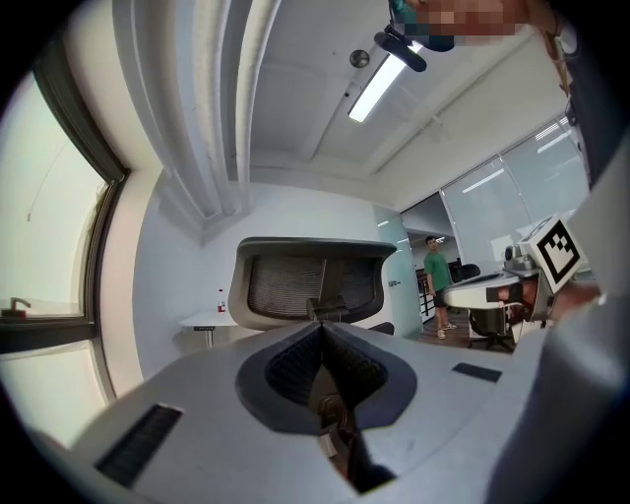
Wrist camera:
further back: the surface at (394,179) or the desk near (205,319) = The surface at (394,179)
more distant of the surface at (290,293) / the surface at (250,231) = The surface at (250,231)
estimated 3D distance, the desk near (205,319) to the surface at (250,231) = 1.09 m
